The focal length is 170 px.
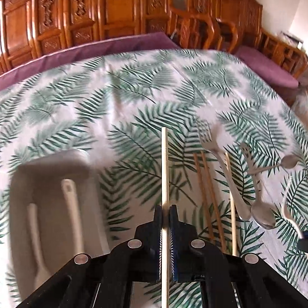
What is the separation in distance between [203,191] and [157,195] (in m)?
0.066

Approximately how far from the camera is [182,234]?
0.271 feet

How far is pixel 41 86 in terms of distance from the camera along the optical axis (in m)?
0.377

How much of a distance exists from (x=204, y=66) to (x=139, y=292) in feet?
1.811

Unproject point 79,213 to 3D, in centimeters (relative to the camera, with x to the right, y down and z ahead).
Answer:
(-9.8, 7.5, 19.8)

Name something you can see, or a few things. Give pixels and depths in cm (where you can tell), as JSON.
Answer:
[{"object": "pale chopstick", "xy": [164, 173]}, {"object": "grey tray", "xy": [54, 161], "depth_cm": 19.7}, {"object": "palm-leaf cloth", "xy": [110, 102], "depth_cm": 32.8}, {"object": "metal fork", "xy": [225, 170], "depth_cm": 24.0}]

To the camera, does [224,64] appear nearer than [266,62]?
Yes

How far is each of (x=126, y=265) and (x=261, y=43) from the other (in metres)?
1.665

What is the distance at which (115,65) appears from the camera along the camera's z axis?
42.9cm

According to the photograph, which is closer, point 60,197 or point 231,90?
point 60,197

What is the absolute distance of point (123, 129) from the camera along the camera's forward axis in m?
0.287

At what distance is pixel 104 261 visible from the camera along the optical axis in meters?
0.069

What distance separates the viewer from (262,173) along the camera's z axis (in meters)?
0.251

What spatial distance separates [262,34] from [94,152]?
158.6cm

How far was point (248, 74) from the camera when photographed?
0.475 metres

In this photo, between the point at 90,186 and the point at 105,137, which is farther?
the point at 105,137

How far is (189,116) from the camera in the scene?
0.315m

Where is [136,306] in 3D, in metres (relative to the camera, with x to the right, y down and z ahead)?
(-0.023, 0.171, 0.138)
